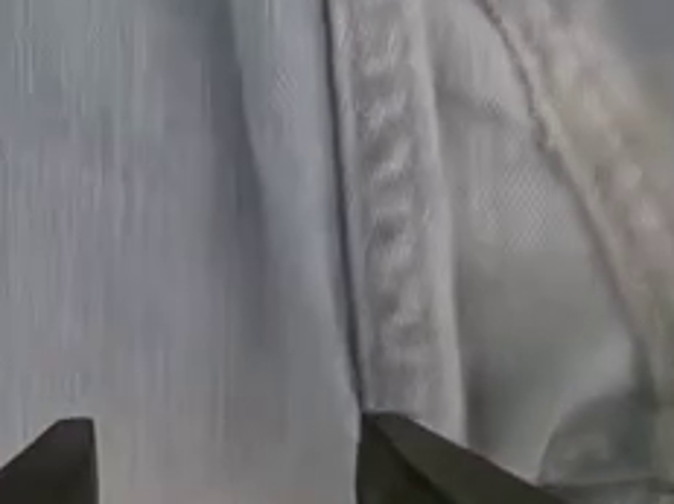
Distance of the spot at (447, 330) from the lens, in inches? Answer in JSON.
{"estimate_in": 6.0}
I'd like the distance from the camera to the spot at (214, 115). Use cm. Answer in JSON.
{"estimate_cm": 15.7}
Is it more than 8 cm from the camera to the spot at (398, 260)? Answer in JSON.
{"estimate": true}
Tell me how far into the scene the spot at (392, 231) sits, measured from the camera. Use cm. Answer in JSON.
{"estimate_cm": 15.2}
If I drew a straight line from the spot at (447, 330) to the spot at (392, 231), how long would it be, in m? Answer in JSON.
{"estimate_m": 0.018}
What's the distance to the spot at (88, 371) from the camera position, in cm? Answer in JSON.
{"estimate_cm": 15.3}
